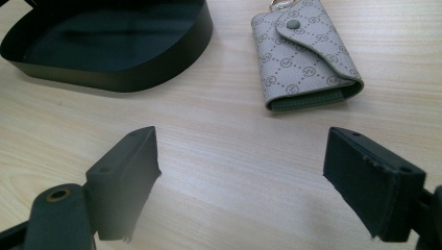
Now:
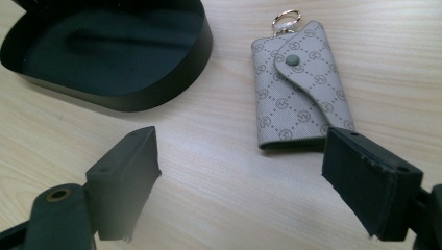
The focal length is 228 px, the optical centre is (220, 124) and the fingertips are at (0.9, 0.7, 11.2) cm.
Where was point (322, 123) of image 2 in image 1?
[328, 75]
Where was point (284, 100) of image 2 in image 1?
[287, 60]
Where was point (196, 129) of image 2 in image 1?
[200, 100]
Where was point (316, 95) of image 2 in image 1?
[320, 49]
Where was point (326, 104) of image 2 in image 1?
[331, 56]
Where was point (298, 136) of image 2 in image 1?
[305, 90]
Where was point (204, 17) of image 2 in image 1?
[204, 2]
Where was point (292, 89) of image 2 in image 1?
[295, 50]
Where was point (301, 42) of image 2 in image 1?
[300, 10]
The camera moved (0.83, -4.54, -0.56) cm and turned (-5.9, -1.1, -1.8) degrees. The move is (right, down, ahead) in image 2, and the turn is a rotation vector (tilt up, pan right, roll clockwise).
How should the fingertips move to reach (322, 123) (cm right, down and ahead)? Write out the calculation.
In image 1: (328, 75)
Lens distortion: small
Corrected for the turn = (328, 75) rotated by (5.9, 1.1, 1.8) degrees = (338, 53)
Parallax in y = 53 - 123 = -70 px
Pixels from centre = 53 - 124 = -71 px
Depth = (focal length · move down - pixels from centre · move ahead) / parallax = (228 · (-4.54) - (-71) · (-0.56)) / (-70) = (-1035.12 - 39.76) / (-70) = -1074.88 / (-70) = 15.4 cm
Right of the camera = (x - centre x) · depth / focal length = (322 - 220) · 15.4 / 228 = 6.9 cm
Down from the camera = (y - centre y) · depth / focal length = (123 - 124) · 15.4 / 228 = -0.1 cm
Offset = (right, down, depth) - fingertips = (6.9, -0.1, 15.4) - (0.9, 0.7, 11.2) = (6.0, -0.8, 4.2) cm
Is that point where the fingertips would close? no
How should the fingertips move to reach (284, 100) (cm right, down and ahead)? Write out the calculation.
In image 1: (287, 60)
Lens distortion: small
Corrected for the turn = (287, 60) rotated by (5.9, 1.1, 1.8) degrees = (297, 36)
Parallax in y = 36 - 100 = -64 px
Pixels from centre = 36 - 124 = -88 px
Depth = (focal length · move down - pixels from centre · move ahead) / parallax = (228 · (-4.54) - (-88) · (-0.56)) / (-64) = (-1035.12 - 49.28) / (-64) = -1084.4 / (-64) = 16.9 cm
Right of the camera = (x - centre x) · depth / focal length = (284 - 220) · 16.9 / 228 = 4.7 cm
Down from the camera = (y - centre y) · depth / focal length = (100 - 124) · 16.9 / 228 = -1.8 cm
Offset = (right, down, depth) - fingertips = (4.7, -1.8, 16.9) - (0.9, 0.7, 11.2) = (3.8, -2.5, 5.7) cm
Is that point where the fingertips would close? no
